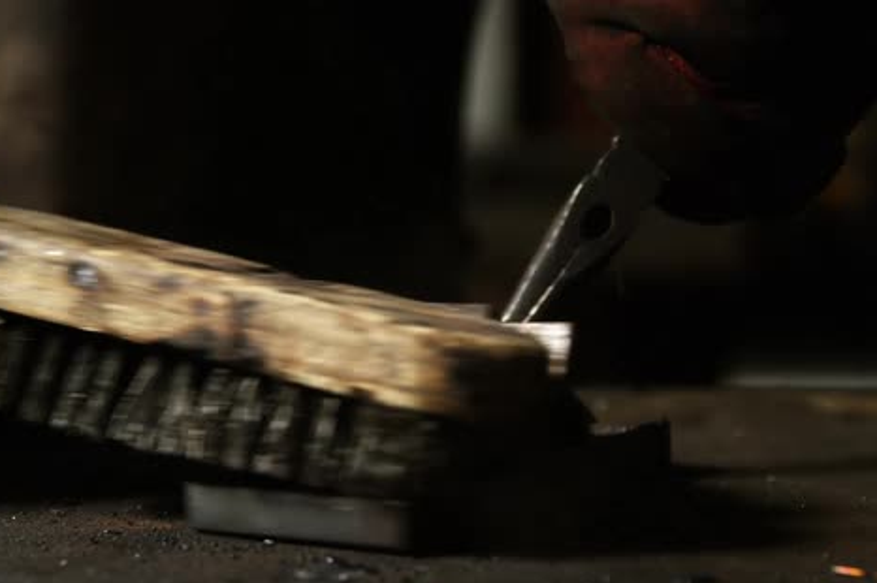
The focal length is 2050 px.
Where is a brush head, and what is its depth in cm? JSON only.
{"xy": [236, 416], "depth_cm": 58.9}
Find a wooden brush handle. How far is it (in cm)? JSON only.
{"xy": [219, 307], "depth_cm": 58.5}
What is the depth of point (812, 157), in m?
0.657
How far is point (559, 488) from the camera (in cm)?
61.7
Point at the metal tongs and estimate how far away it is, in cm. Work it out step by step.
Pixel: (588, 228)
Endpoints: (510, 322), (646, 157)
Span in the image = √((646 − 510)² + (322 − 157)²) = 214 px
Physical span ≈ 7.2 cm
Depth = focal length × physical span ÷ span in the image = 2050 × 7.2 ÷ 214 = 69.0 cm
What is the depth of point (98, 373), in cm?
61.8
